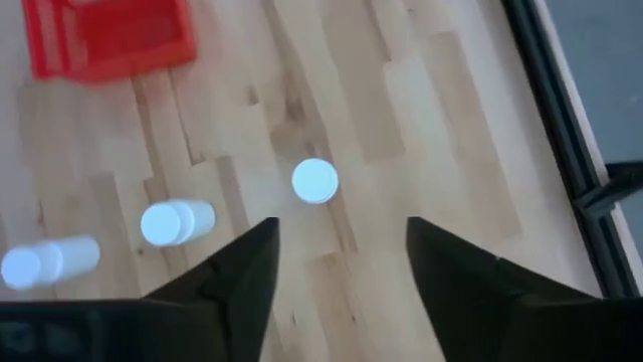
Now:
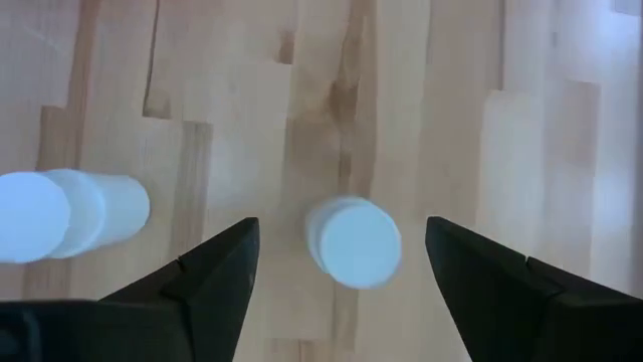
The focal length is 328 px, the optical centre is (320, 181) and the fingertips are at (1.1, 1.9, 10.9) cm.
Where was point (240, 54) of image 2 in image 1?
[229, 109]
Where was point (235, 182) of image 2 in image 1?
[255, 183]
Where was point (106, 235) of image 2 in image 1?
[197, 230]
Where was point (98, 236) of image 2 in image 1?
[193, 231]
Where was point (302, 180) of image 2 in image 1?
[290, 165]
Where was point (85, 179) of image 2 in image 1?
[181, 204]
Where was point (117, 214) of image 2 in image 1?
[199, 218]
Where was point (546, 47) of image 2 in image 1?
[408, 20]
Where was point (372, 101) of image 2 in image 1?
[312, 102]
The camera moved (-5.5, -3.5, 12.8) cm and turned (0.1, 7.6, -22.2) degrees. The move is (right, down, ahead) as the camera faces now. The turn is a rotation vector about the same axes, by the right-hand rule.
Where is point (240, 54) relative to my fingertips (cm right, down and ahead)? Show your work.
Match in image 1: (229, 109)
Lens distortion: small
With the camera's turn undone = (229, 109) rotated by (-0.1, -7.6, 22.2) degrees = (217, 68)
Parallax in x = 217 − 240 = -23 px
Pixels from centre = 217 − 320 = -103 px
Depth = (focal length × move right − pixels from centre × move ahead) ÷ parallax = (328 × (-5.5) − (-103) × 12.8) ÷ (-23) = (-1804 − (-1318.4)) ÷ (-23) = -485.6 ÷ (-23) = 21.1 cm
Right of the camera = (x − centre x) × depth ÷ focal length = (240 − 320) × 21.1 ÷ 328 = -5.1 cm
Down from the camera = (y − centre y) × depth ÷ focal length = (54 − 181) × 21.1 ÷ 328 = -8.2 cm
Offset = (right, down, depth) − fingertips = (-5.1, -8.2, 21.1) − (1.1, 1.9, 10.9) = (-6.2, -10.1, 10.2) cm
Between the fingers? no
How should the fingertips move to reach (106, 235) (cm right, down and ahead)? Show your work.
Match in image 1: (197, 230)
Lens distortion: small
With the camera's turn undone = (197, 230) rotated by (-0.1, -7.6, 22.2) degrees = (135, 172)
Parallax in y = 172 − 235 = -63 px
Pixels from centre = 172 − 181 = -9 px
Depth = (focal length × move down − pixels from centre × move ahead) ÷ parallax = (328 × (-3.5) − (-9) × 12.8) ÷ (-63) = (-1148 − (-115.2)) ÷ (-63) = -1032.8 ÷ (-63) = 16.4 cm
Right of the camera = (x − centre x) × depth ÷ focal length = (106 − 320) × 16.4 ÷ 328 = -10.7 cm
Down from the camera = (y − centre y) × depth ÷ focal length = (235 − 181) × 16.4 ÷ 328 = 2.7 cm
Offset = (right, down, depth) − fingertips = (-10.7, 2.7, 16.4) − (1.1, 1.9, 10.9) = (-11.8, 0.8, 5.5) cm
Between the fingers? no
